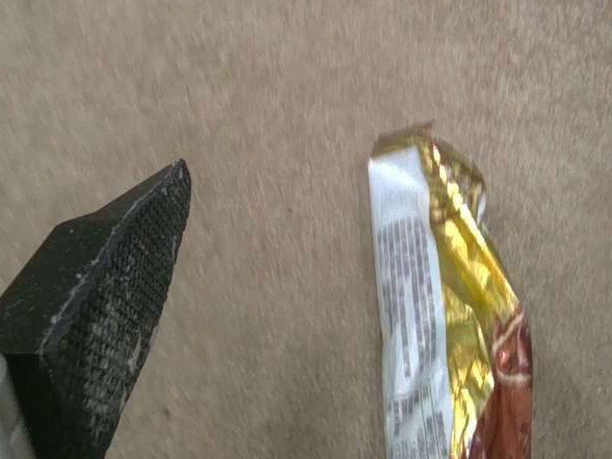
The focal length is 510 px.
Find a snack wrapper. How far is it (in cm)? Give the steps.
Location: (455, 327)
Edges: (381, 317), (522, 307)
Apparent span = sqrt((522 - 381)^2 + (317 - 307)^2) = 141 px
Physical span ≈ 6.1 cm
Depth = focal length * physical span / apparent span = 510 * 6.1 / 141 = 22.1 cm
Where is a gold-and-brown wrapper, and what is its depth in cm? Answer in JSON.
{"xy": [489, 353], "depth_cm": 20.6}
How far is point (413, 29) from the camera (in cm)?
35.8
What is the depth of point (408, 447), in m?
0.19
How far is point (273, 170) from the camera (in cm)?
27.4
